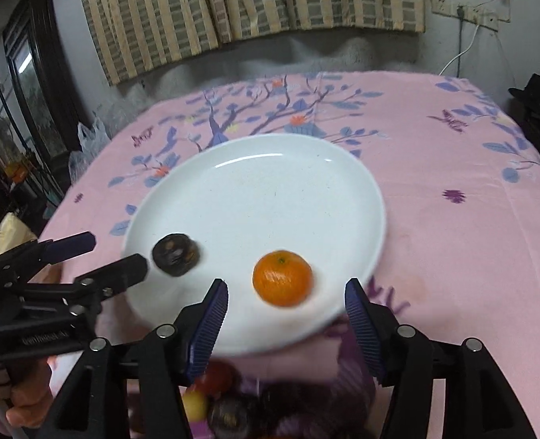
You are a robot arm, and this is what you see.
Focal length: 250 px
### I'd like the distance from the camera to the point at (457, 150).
approx. 253 millimeters

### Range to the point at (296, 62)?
approx. 856 millimeters

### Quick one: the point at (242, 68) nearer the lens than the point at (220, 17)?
no

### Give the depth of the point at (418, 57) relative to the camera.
approx. 693 millimeters

